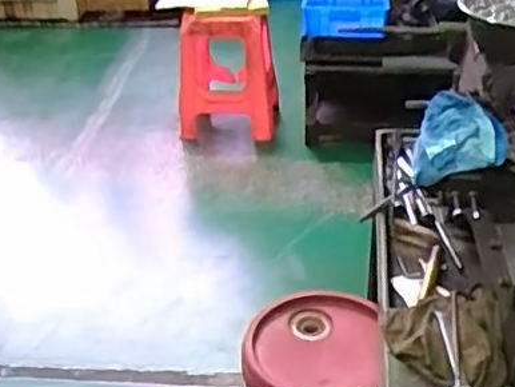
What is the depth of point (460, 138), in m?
0.936
